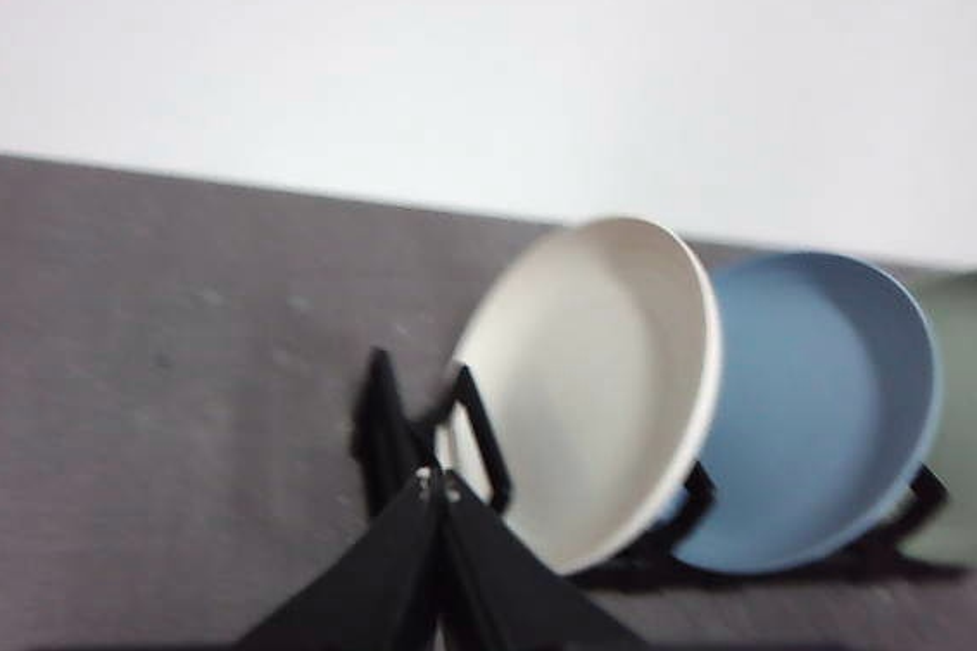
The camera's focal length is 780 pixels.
Determine the left-right offset of the light blue plate at pixel (825, 422) from the fingertips. Give it in centimetres. Format: JSON Positive means right.
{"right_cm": 21.5}
What's the approach distance from the fingertips to the light blue plate at pixel (825, 422)? Give it in centimetres. Format: JSON
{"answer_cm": 29.0}
